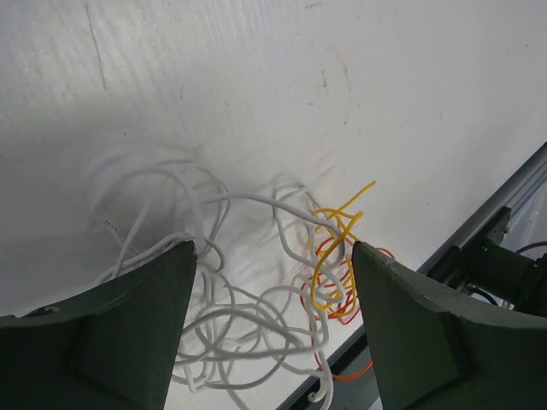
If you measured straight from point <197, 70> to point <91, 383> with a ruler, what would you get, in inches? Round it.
4 inches
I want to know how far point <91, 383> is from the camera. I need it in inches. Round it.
3 inches
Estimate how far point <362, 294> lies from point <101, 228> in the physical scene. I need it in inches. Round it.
4 inches
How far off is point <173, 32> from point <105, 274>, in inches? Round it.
4 inches
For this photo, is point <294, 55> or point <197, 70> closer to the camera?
point <197, 70>
